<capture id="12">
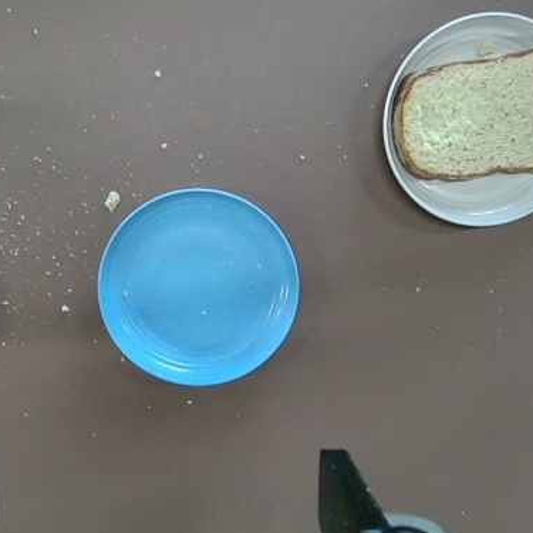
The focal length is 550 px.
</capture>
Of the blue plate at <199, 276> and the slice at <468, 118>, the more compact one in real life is the slice.
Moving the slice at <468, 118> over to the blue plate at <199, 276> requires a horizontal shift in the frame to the left.
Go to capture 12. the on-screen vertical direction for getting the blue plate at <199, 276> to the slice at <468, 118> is up
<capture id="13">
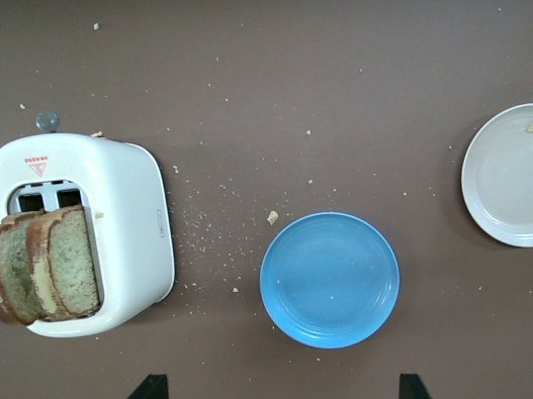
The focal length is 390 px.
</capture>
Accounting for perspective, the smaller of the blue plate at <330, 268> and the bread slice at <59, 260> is the bread slice.
